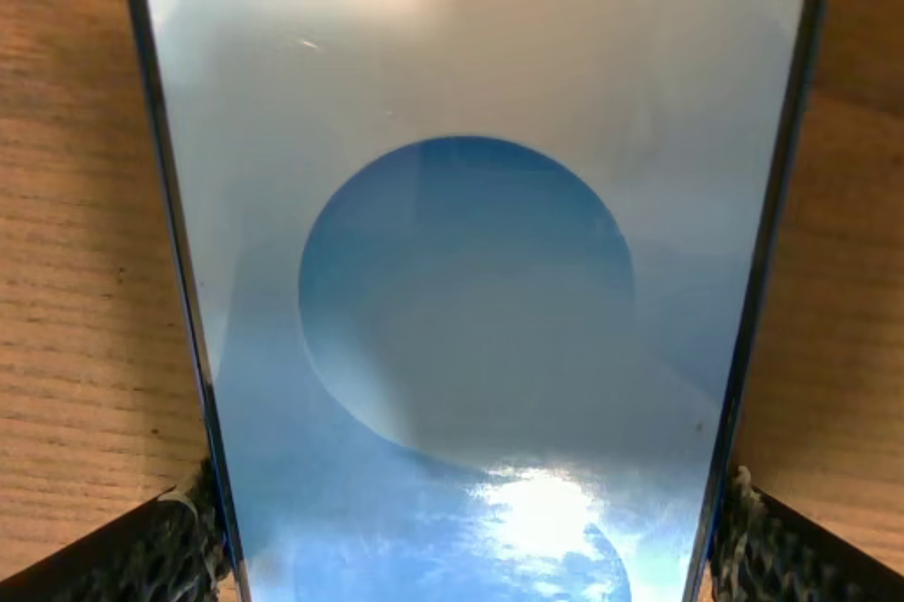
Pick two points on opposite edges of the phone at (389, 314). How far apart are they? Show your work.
Actual span ≈ 7.8 cm
Edge pixels: (187, 314), (756, 314)
Apparent span = 756 - 187 = 569 px
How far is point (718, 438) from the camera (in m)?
0.083
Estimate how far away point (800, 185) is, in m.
0.076
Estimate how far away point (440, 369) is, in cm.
7.9
